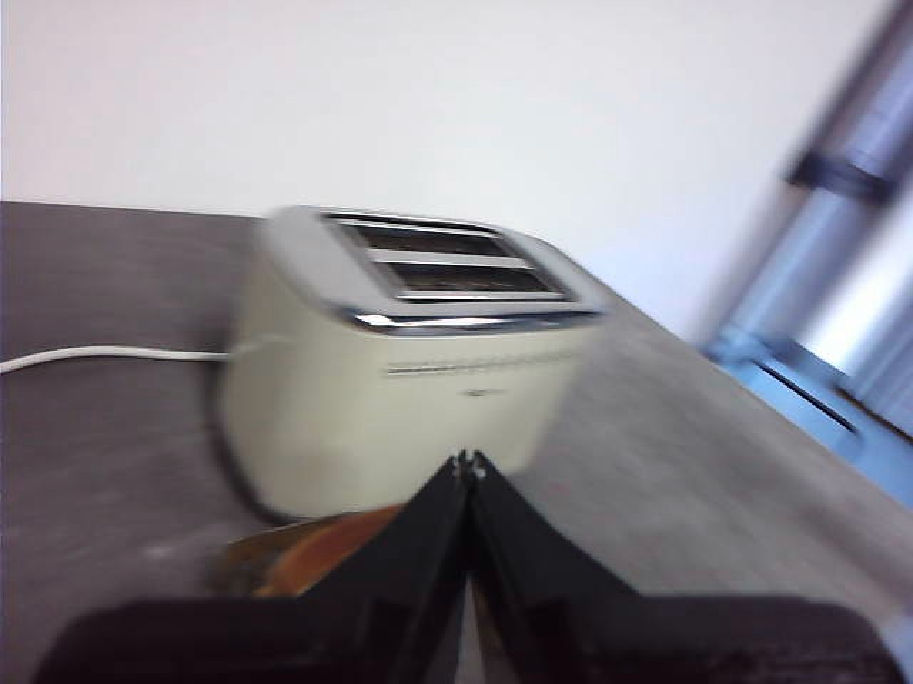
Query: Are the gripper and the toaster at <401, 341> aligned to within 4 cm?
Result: Nope
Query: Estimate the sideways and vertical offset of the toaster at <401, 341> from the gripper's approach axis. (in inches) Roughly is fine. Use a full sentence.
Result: In the tool frame, pointing the fingers straight at the toaster at <401, 341> calls for a shift of 1 in to the left and 2 in down.
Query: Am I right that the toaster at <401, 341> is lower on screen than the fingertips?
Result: Nope.
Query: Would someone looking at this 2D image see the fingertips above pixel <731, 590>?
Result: Yep.
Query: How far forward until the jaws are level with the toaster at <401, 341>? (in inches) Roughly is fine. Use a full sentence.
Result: The approach-axis offset between the TCP and the toaster at <401, 341> is 9 in.
